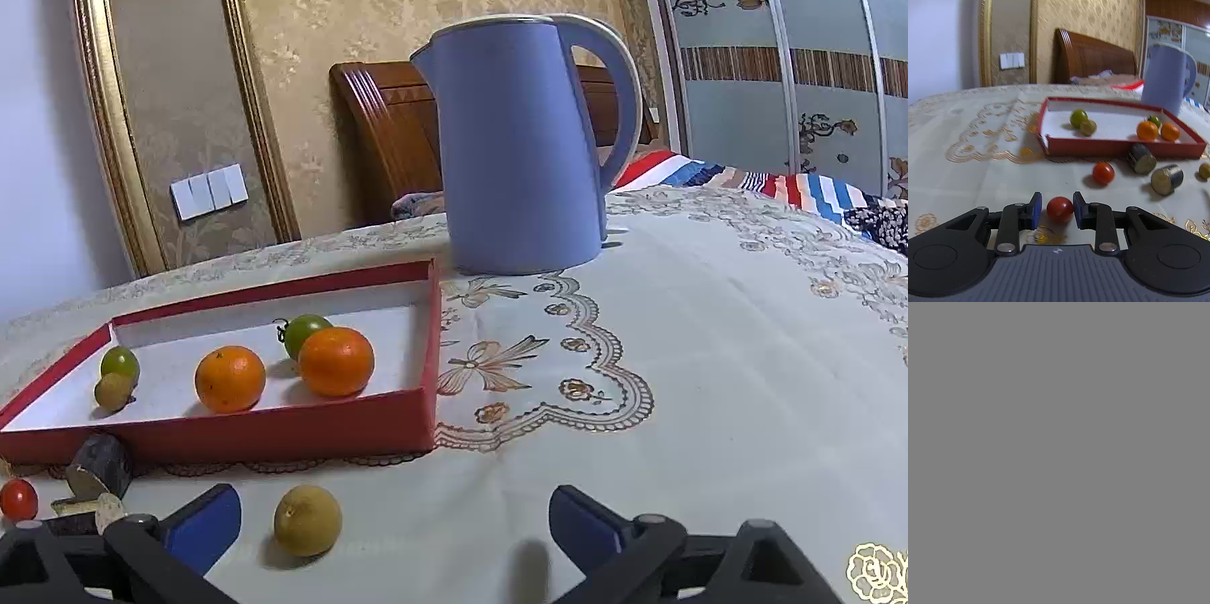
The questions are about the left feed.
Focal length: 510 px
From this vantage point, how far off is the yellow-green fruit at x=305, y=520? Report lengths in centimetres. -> ~17.9cm
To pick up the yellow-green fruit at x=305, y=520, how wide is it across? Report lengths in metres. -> ~0.026m
